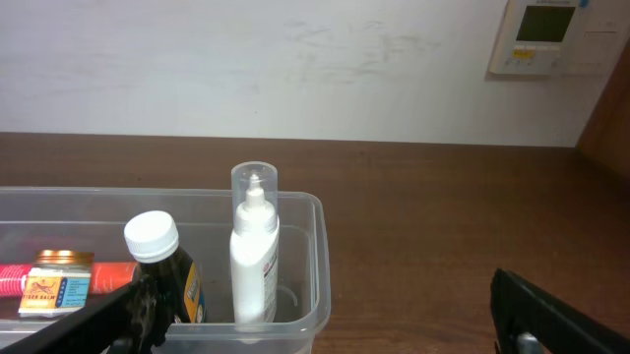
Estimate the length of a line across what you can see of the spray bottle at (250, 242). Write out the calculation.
Physical size ≈ 3.1 cm
Opposite edges: (230, 242), (277, 243)
Apparent size = sqrt((277 - 230)^2 + (243 - 242)^2) = 47 px
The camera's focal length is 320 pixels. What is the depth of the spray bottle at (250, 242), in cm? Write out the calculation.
Depth = focal length * physical size / apparent size = 320 * 3.1 / 47 = 21.1 cm
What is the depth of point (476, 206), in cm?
44.3
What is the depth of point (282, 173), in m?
0.501
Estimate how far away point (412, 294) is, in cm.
30.7
